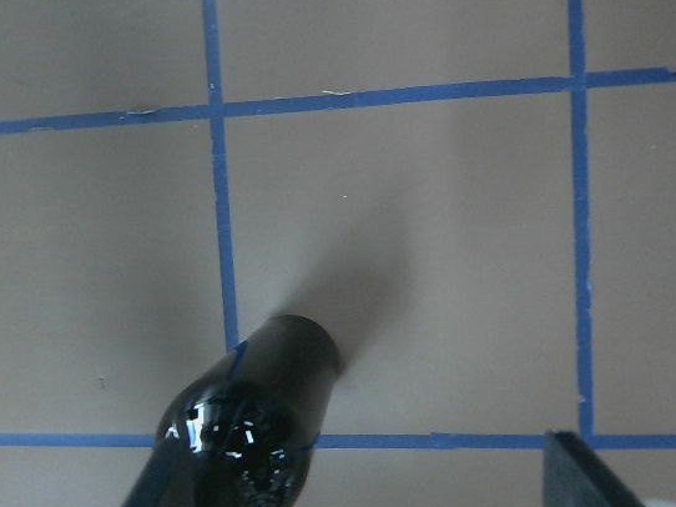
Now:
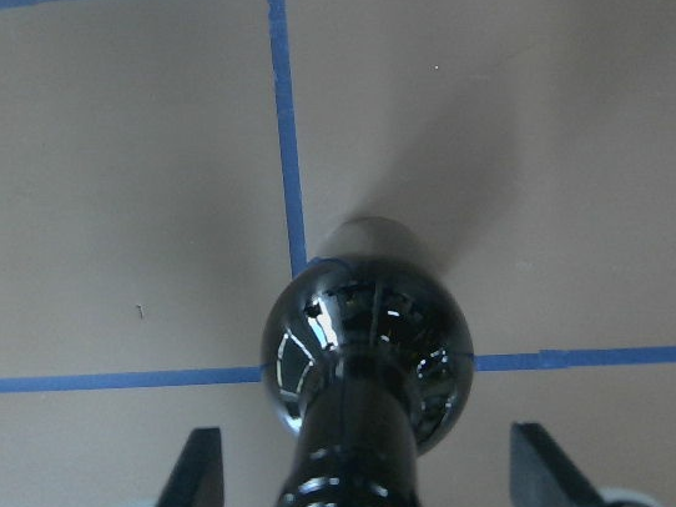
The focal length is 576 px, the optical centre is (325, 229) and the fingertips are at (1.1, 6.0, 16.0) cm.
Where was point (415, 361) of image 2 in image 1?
[250, 465]
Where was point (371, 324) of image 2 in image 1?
[226, 435]
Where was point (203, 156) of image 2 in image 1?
[157, 259]
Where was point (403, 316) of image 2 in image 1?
[255, 426]
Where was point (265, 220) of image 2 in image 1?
[205, 312]
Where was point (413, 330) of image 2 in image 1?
[260, 436]
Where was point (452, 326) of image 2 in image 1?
[293, 431]
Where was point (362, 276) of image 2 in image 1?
[232, 393]
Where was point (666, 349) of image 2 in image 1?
[537, 437]
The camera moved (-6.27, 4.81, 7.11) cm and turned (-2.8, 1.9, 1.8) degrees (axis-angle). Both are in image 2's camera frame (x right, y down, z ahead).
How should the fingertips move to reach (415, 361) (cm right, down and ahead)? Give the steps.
Same point in image 1: (250, 465)
Lens distortion: small
With the camera's turn undone = (250, 465) rotated by (2.8, -1.9, -1.8) degrees = (239, 436)
Disparity in x = 239 - 415 = -176 px
Pixels from centre = 239 - 325 = -86 px
Depth = (focal length × move right - pixels from centre × move ahead) / disparity = (576 × (-6.27) - (-86) × 7.11) / (-176) = (-3611.52 - (-611.46)) / (-176) = -3000.06 / (-176) = 17.0 cm
Right of the camera = (x - centre x) × depth / focal length = (415 - 325) × 17.0 / 576 = 2.7 cm
Down from the camera = (y - centre y) × depth / focal length = (361 - 229) × 17.0 / 576 = 3.9 cm
Offset = (right, down, depth) - fingertips = (2.7, 3.9, 17.0) - (1.1, 6.0, 16.0) = (1.6, -2.1, 1.0) cm
Between the fingers? no
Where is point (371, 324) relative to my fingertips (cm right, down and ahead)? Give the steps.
Same point in image 1: (226, 435)
Lens distortion: small
With the camera's turn undone = (226, 435) rotated by (2.8, -1.9, -1.8) degrees = (214, 408)
Disparity in x = 214 - 371 = -157 px
Pixels from centre = 214 - 325 = -111 px
Depth = (focal length × move right - pixels from centre × move ahead) / disparity = (576 × (-6.27) - (-111) × 7.11) / (-157) = (-3611.52 - (-789.21)) / (-157) = -2822.31 / (-157) = 18.0 cm
Right of the camera = (x - centre x) × depth / focal length = (371 - 325) × 18.0 / 576 = 1.4 cm
Down from the camera = (y - centre y) × depth / focal length = (324 - 229) × 18.0 / 576 = 3.0 cm
Offset = (right, down, depth) - fingertips = (1.4, 3.0, 18.0) - (1.1, 6.0, 16.0) = (0.3, -3.0, 2.0) cm
Between the fingers? no
